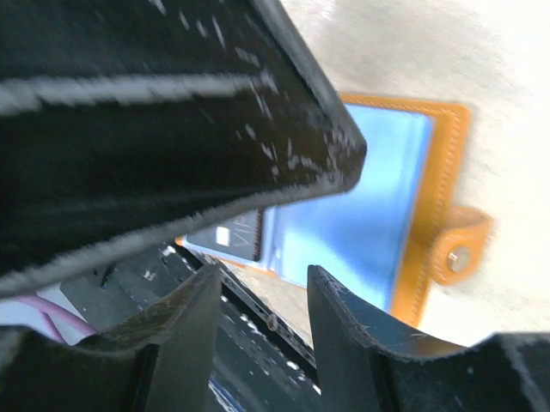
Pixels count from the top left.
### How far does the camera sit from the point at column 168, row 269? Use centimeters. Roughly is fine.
I'd estimate 26 cm.

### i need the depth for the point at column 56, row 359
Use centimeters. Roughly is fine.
Estimated at 4 cm.

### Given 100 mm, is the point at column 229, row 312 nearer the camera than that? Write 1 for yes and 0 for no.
0

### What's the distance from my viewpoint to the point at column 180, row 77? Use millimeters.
55 mm from the camera.

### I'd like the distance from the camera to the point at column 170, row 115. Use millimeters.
Maybe 56 mm.

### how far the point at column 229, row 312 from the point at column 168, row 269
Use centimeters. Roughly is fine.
~6 cm

